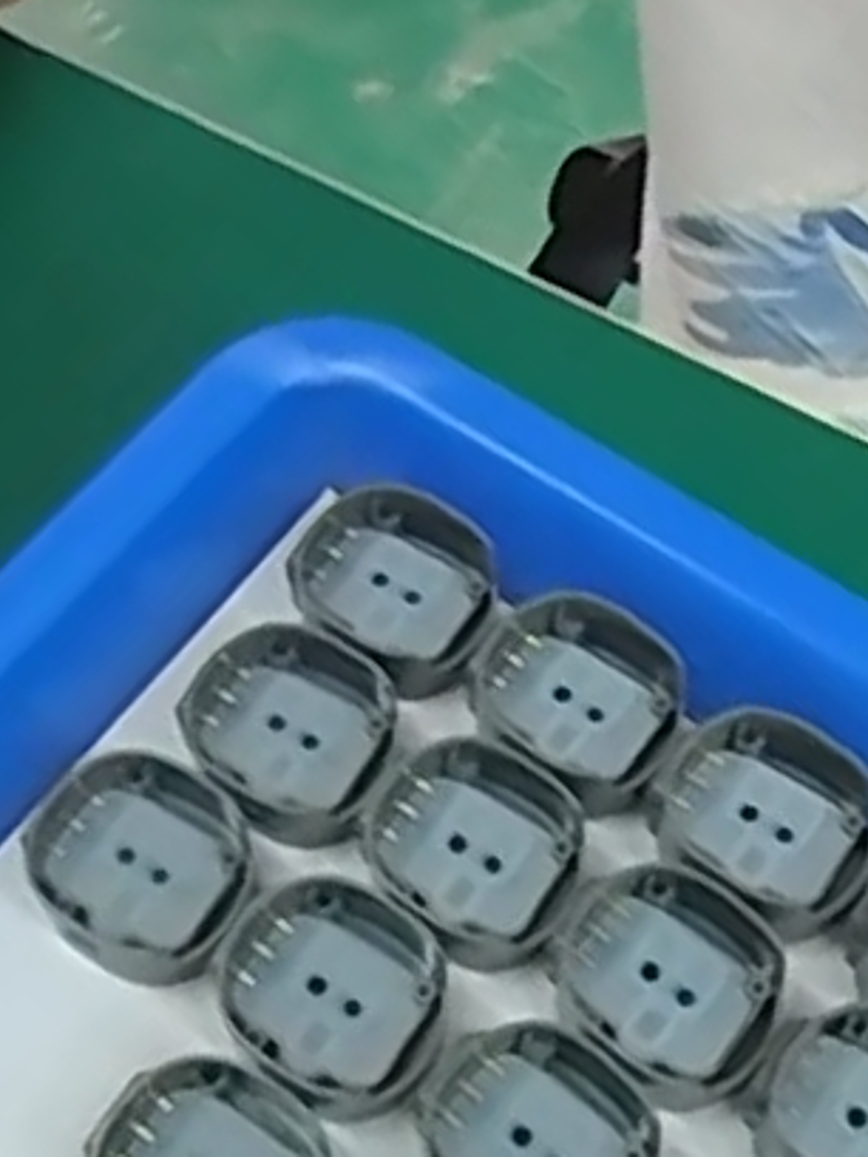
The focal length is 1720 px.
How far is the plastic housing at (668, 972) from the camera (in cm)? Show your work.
Endpoints: (576, 904), (754, 1069)
Real span ≈ 3.0 cm
Span in pixels = √((754 − 576)² + (1069 − 904)²) = 243 px
Depth = focal length × real span / span in pixels = 1720 × 3.0 / 243 = 21.2 cm
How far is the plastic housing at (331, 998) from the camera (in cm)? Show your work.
Endpoints: (331, 877), (333, 1119)
Real span ≈ 3.0 cm
Span in pixels = √((333 − 331)² + (1119 − 877)²) = 242 px
Depth = focal length × real span / span in pixels = 1720 × 3.0 / 242 = 21.3 cm
